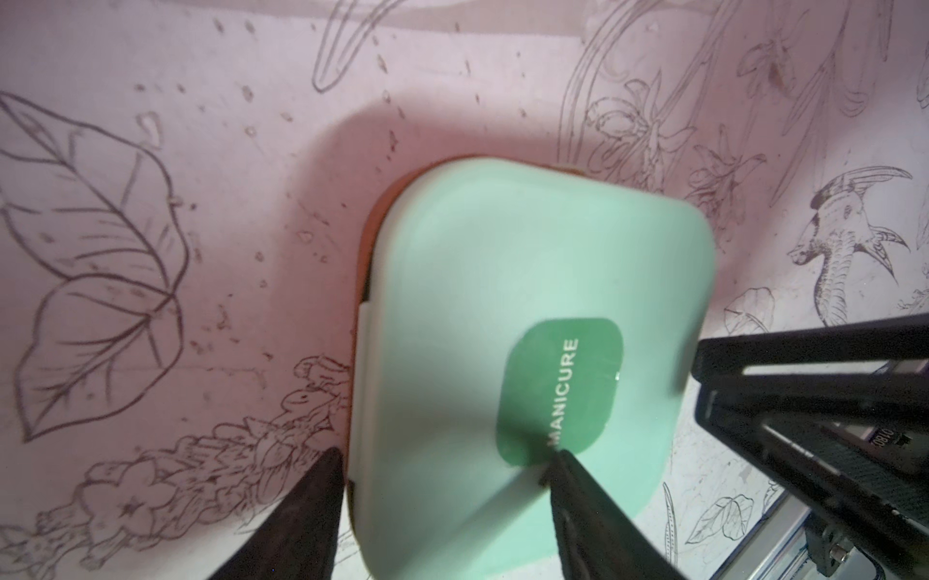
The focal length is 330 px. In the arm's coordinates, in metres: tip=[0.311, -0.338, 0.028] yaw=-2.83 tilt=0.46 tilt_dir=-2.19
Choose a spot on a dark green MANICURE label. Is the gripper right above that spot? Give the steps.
Dark green MANICURE label: pixel (558, 387)
Going straight down, the gripper lands at: (449, 469)
Error right in the picture ≈ 0.025 m
Error up in the picture ≈ 0.027 m
Picture right, in the arm's axes = (cos(yaw), sin(yaw)) = (cos(-2.83), sin(-2.83)) = (-0.952, -0.307)
Picture up, in the arm's axes = (-sin(yaw), cos(yaw)) = (0.307, -0.952)
Move = error right · picture right + error up · picture up = 0.025 · (-0.952, -0.307) + 0.027 · (0.307, -0.952) = (-0.016, -0.033) m
Goal = tip + move = (0.311, -0.338) + (-0.016, -0.033) = (0.295, -0.371) m
Distance to move = √((-0.016)² + (-0.033)²) = 0.037 m
Lined up (within 0.02 m)? 0.037 ≥ 0.02, so no
